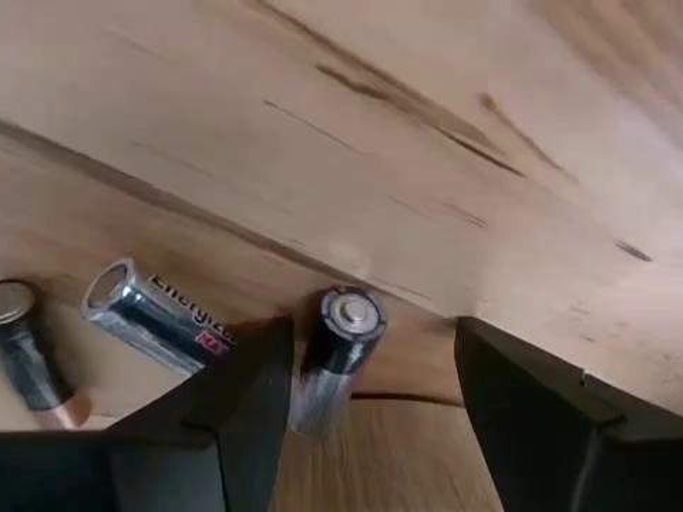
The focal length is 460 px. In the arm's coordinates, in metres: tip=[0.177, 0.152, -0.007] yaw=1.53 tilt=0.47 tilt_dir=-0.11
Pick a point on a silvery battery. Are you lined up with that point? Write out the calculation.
Silvery battery: at (337, 340)
Spot straight below the gripper: (382, 319)
Offset right in the image ≈ -0.010 m
Offset up in the image ≈ 0.010 m (measured parallel to the ground, though from here the point appears below the landing spot)
Image right, in the arm's axes = (cos(yaw), sin(yaw)) = (cos(1.53), sin(1.53)) = (0.041, 0.999)
Image up, in the arm's axes = (-sin(yaw), cos(yaw)) = (-0.999, 0.041)
Move = offset right × image right + offset up × image up = -0.010 × (0.041, 0.999) + 0.010 × (-0.999, 0.041) = (-0.010, -0.010) m
Goal = tip + move = (0.177, 0.152) + (-0.010, -0.010) = (0.167, 0.142) m
Length of the move = √((-0.010)² + (-0.010)²) = 0.014 m
Lined up (within 0.02 m)? 0.014 < 0.02, so yes
